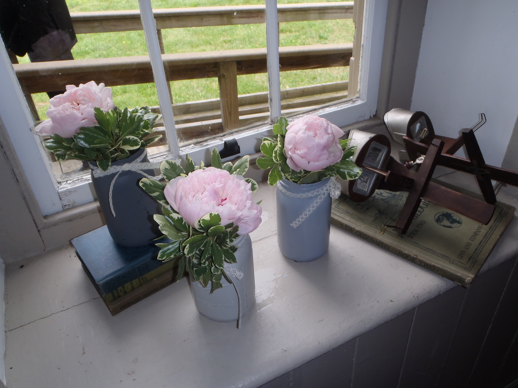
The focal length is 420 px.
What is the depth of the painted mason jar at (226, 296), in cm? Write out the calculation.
Edge pixels: (239, 235), (239, 327)
True span ≈ 12.3 cm
Apparent span = 327 - 235 = 92 px
Distance from the camera = focal length × true span / apparent span = 420 × 12.3 / 92 = 56.2 cm
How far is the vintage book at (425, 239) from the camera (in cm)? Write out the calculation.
Edge pixels: (342, 194), (485, 260)
True span ≈ 27.4 cm
Apparent span = √((485 - 342)² + (260 - 194)²) = 157 px
Distance from the camera = focal length × true span / apparent span = 420 × 27.4 / 157 = 73.3 cm
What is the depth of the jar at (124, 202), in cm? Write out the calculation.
Edge pixels: (118, 160), (141, 246)
True span ≈ 12.9 cm
Apparent span = √((141 - 118)² + (246 - 160)²) = 89 px
Distance from the camera = focal length × true span / apparent span = 420 × 12.9 / 89 = 60.9 cm
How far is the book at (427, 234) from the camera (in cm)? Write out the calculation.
Edge pixels: (341, 194), (485, 261)
True span ≈ 27.6 cm
Apparent span = √((485 - 341)² + (261 - 194)²) = 159 px
Distance from the camera = focal length × true span / apparent span = 420 × 27.6 / 159 = 72.9 cm
